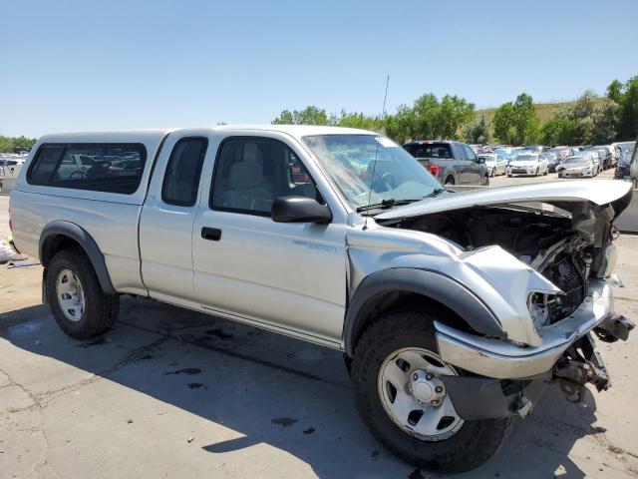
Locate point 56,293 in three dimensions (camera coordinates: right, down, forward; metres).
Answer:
(-2.54, 0.52, 4.89)

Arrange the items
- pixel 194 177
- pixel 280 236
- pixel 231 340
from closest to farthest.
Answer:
pixel 280 236 < pixel 194 177 < pixel 231 340

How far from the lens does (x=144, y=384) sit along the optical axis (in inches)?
156

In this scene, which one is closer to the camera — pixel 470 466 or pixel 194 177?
pixel 470 466

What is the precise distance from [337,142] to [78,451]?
2.63m

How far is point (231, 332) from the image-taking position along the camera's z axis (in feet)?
16.5

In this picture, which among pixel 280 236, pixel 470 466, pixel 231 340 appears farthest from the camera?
pixel 231 340

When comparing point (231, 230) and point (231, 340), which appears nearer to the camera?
point (231, 230)

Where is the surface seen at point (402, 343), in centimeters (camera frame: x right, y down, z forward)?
(46, 57, 278)

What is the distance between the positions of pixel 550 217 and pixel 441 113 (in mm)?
67231

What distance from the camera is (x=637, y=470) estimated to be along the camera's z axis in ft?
9.26

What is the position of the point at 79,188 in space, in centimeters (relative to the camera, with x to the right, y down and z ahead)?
(-224, -48, 473)

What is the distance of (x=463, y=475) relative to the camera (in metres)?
2.78

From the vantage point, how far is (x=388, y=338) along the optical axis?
9.27ft

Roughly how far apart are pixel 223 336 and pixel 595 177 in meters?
31.1

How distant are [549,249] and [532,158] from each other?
3344cm

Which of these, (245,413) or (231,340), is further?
(231,340)

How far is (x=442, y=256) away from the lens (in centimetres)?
269

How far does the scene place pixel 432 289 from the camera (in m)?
2.60

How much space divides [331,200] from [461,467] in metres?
1.69

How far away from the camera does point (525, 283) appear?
2.49 m

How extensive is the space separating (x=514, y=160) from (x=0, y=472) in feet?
115

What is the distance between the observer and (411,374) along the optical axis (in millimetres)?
2840
